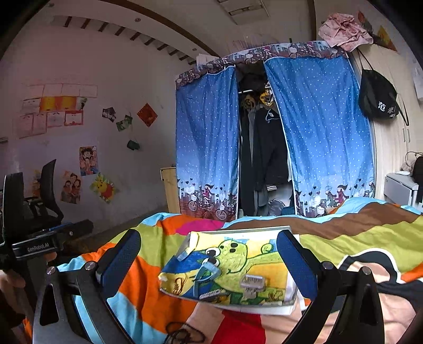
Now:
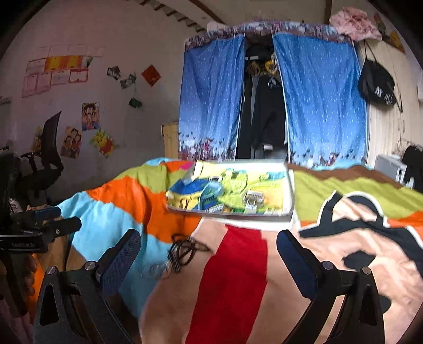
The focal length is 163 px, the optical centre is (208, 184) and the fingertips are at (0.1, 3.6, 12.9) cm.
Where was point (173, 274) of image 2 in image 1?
out of view
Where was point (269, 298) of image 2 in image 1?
out of view
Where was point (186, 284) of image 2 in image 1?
out of view
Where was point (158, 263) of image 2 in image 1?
out of view
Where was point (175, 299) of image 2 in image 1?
out of view
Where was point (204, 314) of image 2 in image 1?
out of view
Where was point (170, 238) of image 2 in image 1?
[164, 328]
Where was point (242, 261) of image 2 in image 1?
out of view
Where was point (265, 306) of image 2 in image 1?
out of view
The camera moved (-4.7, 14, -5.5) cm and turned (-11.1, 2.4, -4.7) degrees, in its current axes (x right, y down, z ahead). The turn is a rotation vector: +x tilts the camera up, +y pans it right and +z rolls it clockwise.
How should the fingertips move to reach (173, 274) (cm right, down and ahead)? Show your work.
Same point in image 1: out of view, so can't triangulate
Depth ≈ 27.2 cm
Right of the camera ≈ -6.8 cm
Down from the camera ≈ 17.2 cm
From the fingertips = (right, down, depth) - fingertips = (-6.8, 17.2, 27.2) - (0.1, 3.6, 12.9) = (-6.9, 13.6, 14.3) cm
Between the fingers? no
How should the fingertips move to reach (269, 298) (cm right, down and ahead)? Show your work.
Same point in image 1: out of view, so can't triangulate
Depth ≈ 20.0 cm
Right of the camera ≈ 9.6 cm
Down from the camera ≈ 18.4 cm
From the fingertips = (right, down, depth) - fingertips = (9.6, 18.4, 20.0) - (0.1, 3.6, 12.9) = (9.5, 14.8, 7.1) cm
Between the fingers? no
